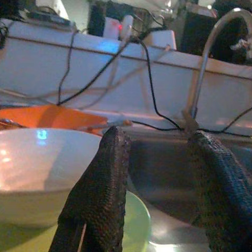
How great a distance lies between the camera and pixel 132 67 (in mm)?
622

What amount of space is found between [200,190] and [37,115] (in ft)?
1.50

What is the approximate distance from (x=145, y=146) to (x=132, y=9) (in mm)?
398

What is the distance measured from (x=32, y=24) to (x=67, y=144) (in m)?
0.39

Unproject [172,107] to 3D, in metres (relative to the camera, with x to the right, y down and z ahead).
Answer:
(0.150, -0.059, 0.672)

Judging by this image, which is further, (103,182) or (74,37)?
(74,37)

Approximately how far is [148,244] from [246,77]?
0.66 m

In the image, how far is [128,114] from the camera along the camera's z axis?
0.66 metres

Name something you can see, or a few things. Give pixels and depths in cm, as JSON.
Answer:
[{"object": "curved tap", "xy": [206, 53], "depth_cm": 58.8}]

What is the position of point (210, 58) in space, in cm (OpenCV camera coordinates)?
(25.4, -20.1, 61.9)

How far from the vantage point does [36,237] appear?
8.01 inches

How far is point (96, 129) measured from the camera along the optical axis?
0.37 m

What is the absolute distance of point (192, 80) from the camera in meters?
0.66

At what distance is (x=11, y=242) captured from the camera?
0.20 metres

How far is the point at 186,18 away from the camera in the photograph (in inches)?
27.46

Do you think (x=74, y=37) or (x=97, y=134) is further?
(x=74, y=37)

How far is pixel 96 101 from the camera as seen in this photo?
63.0 cm

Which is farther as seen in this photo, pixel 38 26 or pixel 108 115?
pixel 108 115
